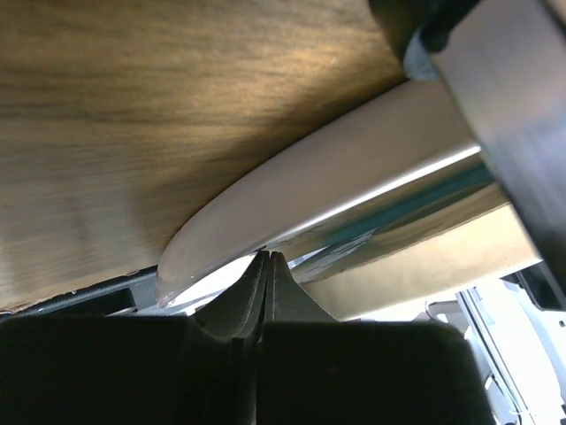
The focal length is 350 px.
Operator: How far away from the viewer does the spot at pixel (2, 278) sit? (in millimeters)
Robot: 71 mm
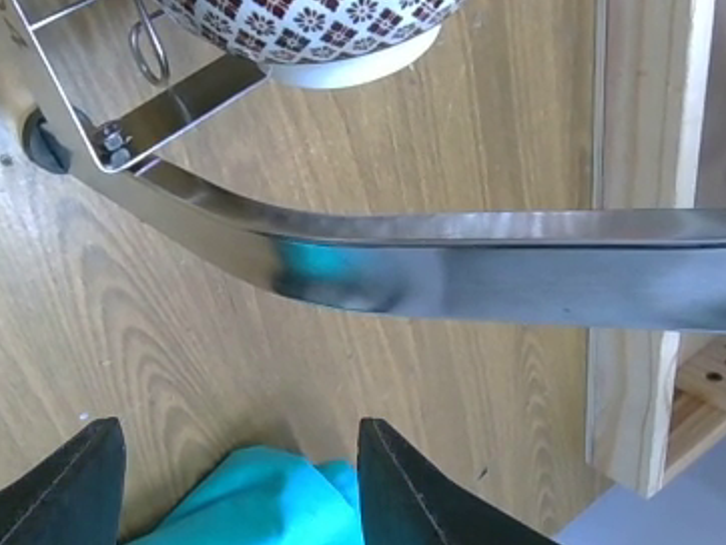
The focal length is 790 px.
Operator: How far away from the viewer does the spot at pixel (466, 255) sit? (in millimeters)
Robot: 144 mm
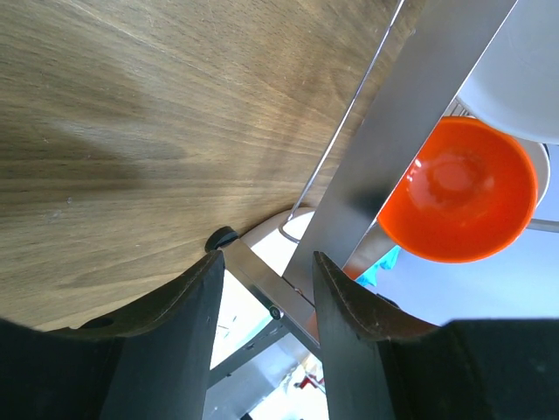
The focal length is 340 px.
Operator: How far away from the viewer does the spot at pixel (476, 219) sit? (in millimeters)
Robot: 253 mm
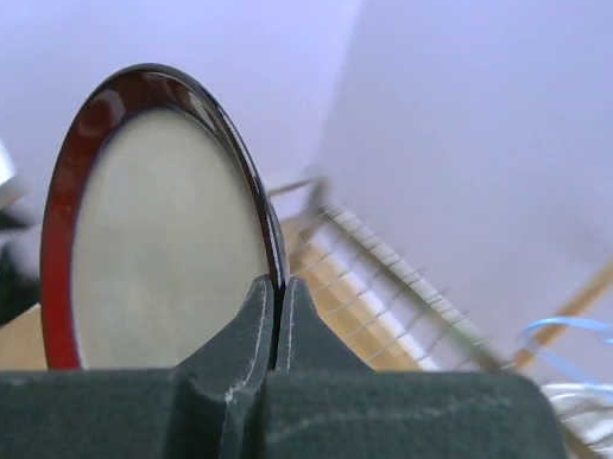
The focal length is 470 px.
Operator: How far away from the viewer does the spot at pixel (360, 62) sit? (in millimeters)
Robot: 841 mm
